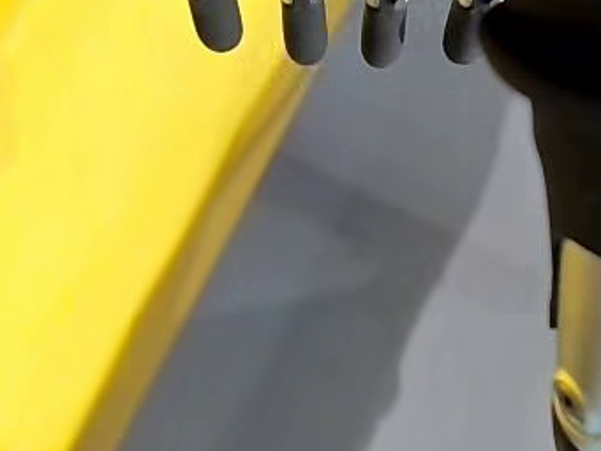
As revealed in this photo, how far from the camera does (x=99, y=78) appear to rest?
0.207 m

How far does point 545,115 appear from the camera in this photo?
0.063m

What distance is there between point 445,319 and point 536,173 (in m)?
0.315

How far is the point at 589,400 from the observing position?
0.276ft

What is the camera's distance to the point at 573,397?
0.087 meters

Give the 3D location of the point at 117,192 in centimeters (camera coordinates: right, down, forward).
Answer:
(-8.8, -1.7, 27.3)

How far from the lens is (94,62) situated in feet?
0.647

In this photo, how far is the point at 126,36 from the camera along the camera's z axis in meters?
0.207

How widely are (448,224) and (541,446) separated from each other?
0.390 m

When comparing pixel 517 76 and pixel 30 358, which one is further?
pixel 30 358

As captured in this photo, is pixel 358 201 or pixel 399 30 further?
pixel 358 201

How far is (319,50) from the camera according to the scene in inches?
6.06

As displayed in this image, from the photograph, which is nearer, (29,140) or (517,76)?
(517,76)

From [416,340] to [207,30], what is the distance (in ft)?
2.549

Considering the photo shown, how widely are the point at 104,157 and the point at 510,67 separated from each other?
0.209 m

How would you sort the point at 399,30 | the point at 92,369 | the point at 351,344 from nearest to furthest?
the point at 399,30 < the point at 92,369 < the point at 351,344

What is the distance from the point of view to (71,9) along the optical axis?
0.172 m

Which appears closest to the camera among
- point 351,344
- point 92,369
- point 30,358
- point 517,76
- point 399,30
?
point 517,76

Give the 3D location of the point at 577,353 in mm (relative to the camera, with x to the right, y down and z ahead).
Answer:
(45, 21, 83)

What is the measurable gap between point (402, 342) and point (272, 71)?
0.564m

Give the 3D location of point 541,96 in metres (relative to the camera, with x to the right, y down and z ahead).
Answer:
(0.029, -0.016, 0.060)

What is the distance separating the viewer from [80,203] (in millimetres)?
242

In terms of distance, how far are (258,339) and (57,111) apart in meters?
0.680
